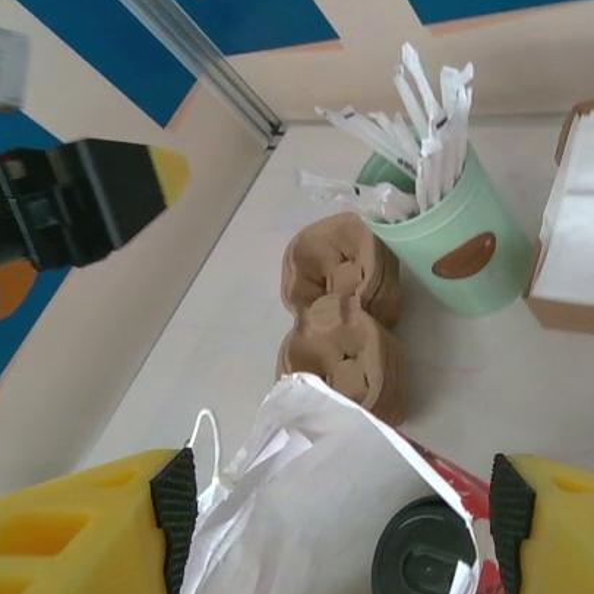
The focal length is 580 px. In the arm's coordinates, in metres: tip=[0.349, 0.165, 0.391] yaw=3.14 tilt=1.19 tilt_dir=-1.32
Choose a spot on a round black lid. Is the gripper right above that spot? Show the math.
Round black lid: at (426, 566)
Going straight down, the gripper lands: right of the picture
Offset right in the picture ≈ -0.101 m
Offset up in the picture ≈ 0.034 m
Picture right, in the arm's axes = (cos(yaw), sin(yaw)) = (cos(3.14), sin(3.14)) = (-1.000, 0.002)
Picture up, in the arm's axes = (-sin(yaw), cos(yaw)) = (-0.002, -1.000)
Move = offset right × picture right + offset up × picture up = -0.101 × (-1.000, 0.002) + 0.034 × (-0.002, -1.000) = (0.101, -0.034) m
Target = tip + move = (0.349, 0.165) + (0.101, -0.034) = (0.450, 0.131) m
Distance to move = √(0.101² + (-0.034)²) = 0.107 m
Lined up (within 0.02 m)? 0.107 ≥ 0.02, so no
